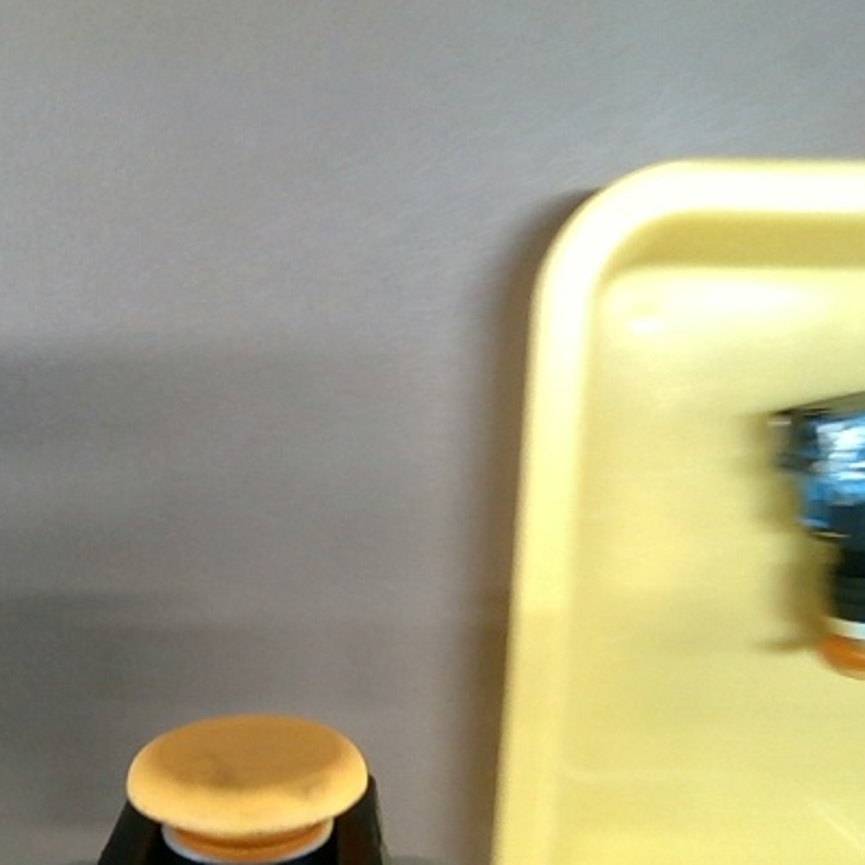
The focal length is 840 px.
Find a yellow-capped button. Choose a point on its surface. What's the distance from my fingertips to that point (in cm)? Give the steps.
Where the fingertips would meet: at (253, 820), depth ≈ 16.4 cm
Yellow-capped button: at (248, 776), depth ≈ 13.1 cm
Forward = object depth − fingertip depth = 13.1 − 16.4 = -3.3 cm
Right of the fingertips ≈ 0.1 cm
Down from the fingertips ≈ -1.9 cm
Distance = √(forward² + right² + down²) = √((-3.3)² + 0.1² + (-1.9)²) = 3.8 cm
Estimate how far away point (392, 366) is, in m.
0.25
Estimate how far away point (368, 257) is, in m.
0.24
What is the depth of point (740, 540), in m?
0.26
